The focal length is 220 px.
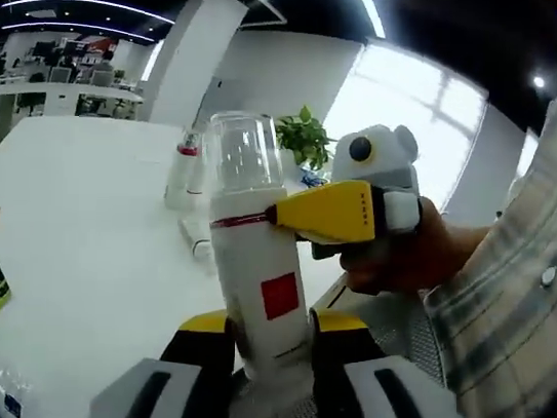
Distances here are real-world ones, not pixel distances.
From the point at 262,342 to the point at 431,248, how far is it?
151mm

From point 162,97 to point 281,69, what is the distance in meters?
1.701

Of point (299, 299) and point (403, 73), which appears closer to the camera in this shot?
point (299, 299)

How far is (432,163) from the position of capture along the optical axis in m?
1.920

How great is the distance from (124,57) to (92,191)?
5.778m

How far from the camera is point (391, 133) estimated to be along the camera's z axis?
6.45 inches

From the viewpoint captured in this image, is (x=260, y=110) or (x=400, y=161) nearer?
(x=400, y=161)

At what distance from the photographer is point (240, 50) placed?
2.979m

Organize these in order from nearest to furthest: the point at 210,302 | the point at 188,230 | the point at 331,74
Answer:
the point at 210,302 → the point at 188,230 → the point at 331,74

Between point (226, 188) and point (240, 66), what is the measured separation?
12.435 feet

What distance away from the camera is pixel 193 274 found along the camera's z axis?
0.938 feet

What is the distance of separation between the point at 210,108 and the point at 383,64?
9.156 feet

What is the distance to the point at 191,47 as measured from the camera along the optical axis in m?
2.011

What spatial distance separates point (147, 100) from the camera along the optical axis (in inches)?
87.71

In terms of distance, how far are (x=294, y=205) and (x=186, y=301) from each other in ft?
0.779

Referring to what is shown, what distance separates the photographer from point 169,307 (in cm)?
21.9

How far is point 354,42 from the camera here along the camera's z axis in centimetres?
215.5

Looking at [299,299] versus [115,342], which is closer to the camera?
[299,299]

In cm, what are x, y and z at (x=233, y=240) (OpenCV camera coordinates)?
(-1.8, 1.3, 8.4)

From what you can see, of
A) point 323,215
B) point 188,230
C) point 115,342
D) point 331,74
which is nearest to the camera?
point 323,215

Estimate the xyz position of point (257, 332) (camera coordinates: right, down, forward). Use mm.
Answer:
(-9, 55, 85)

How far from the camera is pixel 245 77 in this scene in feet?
9.726

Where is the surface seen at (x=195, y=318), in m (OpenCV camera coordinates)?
(-0.040, 0.053, 0.090)
